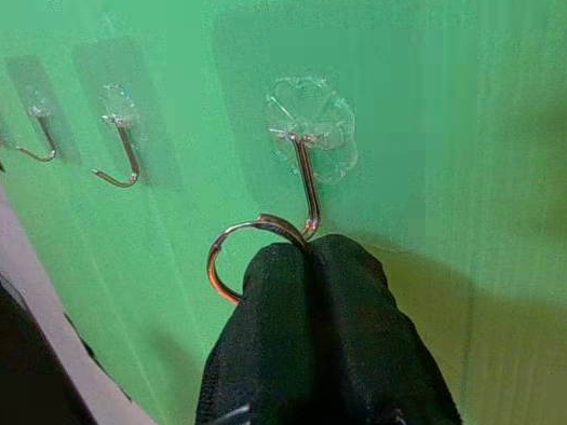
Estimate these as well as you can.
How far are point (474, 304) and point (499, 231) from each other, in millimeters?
19

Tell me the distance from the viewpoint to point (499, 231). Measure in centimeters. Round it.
8

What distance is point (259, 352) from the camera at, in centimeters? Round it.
6

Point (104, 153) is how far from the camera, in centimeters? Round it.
18

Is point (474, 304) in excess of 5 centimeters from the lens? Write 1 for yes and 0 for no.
1

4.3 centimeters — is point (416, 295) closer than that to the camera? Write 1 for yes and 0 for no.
0

